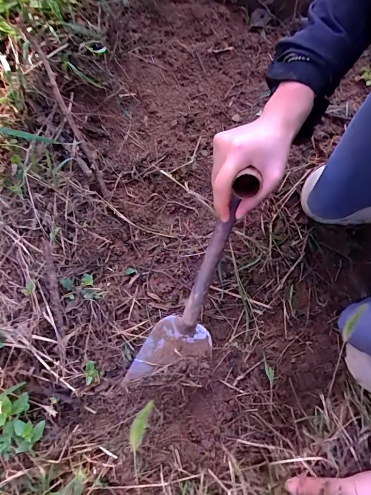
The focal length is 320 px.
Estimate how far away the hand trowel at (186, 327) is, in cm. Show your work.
Endpoints: (254, 168), (134, 381)
Actual size ~ 28.6 cm
Size in pixels = sqrt((254 - 134)**2 + (381 - 168)**2) = 244 px
Depth = focal length * actual size / size in pixels = 320 * 28.6 / 244 = 37.5 cm
